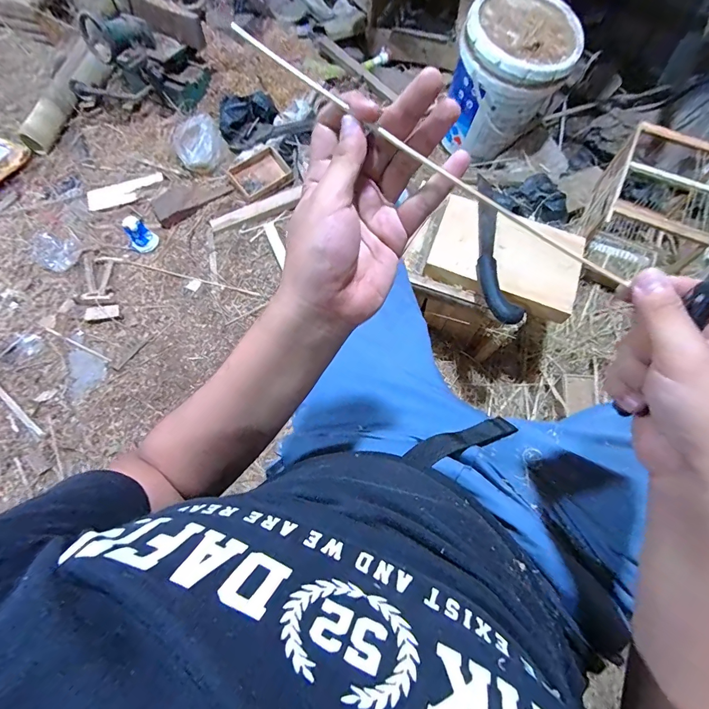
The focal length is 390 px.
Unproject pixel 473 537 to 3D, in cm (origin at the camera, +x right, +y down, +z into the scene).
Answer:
(8.5, 13.0, 27.6)

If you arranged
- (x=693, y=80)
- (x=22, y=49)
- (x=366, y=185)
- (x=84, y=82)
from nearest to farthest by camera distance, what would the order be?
(x=366, y=185) < (x=693, y=80) < (x=84, y=82) < (x=22, y=49)

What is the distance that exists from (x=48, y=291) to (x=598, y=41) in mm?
1867

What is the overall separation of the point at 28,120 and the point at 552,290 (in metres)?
1.586

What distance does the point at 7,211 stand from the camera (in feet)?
3.674

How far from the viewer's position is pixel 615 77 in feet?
4.395

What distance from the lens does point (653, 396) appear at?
233mm

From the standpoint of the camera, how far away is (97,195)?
115.2cm

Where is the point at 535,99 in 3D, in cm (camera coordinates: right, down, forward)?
(49.1, -69.2, 105.0)

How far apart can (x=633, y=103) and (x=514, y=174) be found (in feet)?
1.498

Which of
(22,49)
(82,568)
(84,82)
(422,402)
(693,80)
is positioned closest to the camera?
(82,568)

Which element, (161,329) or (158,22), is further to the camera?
(158,22)

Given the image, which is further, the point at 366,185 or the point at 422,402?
the point at 422,402

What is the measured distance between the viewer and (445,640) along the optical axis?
186 mm

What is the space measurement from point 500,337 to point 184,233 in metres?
0.907

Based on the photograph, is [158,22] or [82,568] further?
[158,22]

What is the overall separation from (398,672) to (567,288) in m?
0.746

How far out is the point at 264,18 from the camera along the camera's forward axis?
1.522 meters

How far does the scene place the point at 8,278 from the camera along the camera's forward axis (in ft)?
3.353

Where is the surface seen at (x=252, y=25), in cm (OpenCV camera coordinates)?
(-39.6, -128.4, 151.1)

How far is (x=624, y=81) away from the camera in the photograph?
4.366 feet

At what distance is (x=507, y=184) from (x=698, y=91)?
56.8 centimetres

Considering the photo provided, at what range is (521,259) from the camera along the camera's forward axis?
76.3cm
